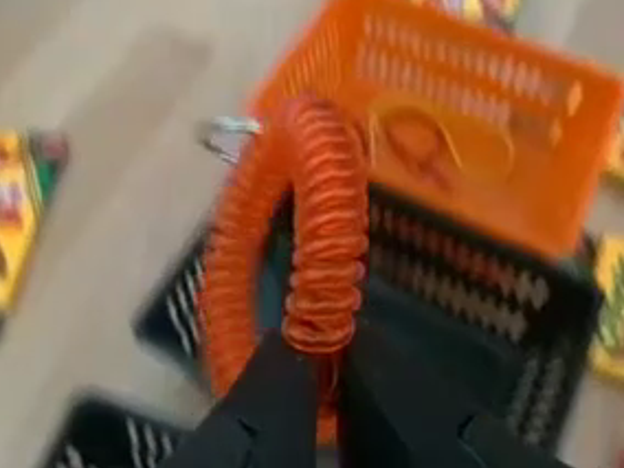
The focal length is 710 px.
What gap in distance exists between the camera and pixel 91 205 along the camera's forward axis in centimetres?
35.7

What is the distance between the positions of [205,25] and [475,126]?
6.83 inches

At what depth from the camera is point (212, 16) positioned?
0.437m

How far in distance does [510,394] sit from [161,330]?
0.517ft

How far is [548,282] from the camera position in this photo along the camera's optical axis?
301mm

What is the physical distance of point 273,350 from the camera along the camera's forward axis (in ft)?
0.305

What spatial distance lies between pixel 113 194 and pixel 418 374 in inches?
11.85

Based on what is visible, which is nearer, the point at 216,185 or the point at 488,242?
the point at 488,242

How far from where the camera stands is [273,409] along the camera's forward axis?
7.5 centimetres

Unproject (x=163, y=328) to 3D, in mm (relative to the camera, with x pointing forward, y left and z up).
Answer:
(271, 57, -36)

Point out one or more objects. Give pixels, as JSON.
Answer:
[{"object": "orange coiled rubber band", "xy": [302, 247]}]

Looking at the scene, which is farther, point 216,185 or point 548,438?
point 216,185

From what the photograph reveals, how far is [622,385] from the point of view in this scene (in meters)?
0.330

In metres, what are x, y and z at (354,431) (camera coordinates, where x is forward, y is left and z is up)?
(0.086, -0.005, -0.023)

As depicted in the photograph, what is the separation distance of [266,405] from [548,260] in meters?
0.241

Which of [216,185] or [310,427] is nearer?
[310,427]

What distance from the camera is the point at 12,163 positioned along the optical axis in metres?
0.353

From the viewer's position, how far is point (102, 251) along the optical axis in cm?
34.4
